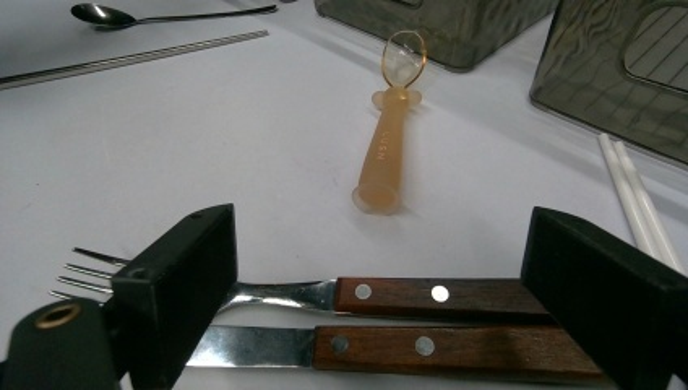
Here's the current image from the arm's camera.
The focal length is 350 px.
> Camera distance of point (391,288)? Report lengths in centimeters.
12.5 centimeters.
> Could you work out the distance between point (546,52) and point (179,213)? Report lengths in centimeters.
19.5 centimeters.
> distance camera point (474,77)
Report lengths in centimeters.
21.2 centimeters.
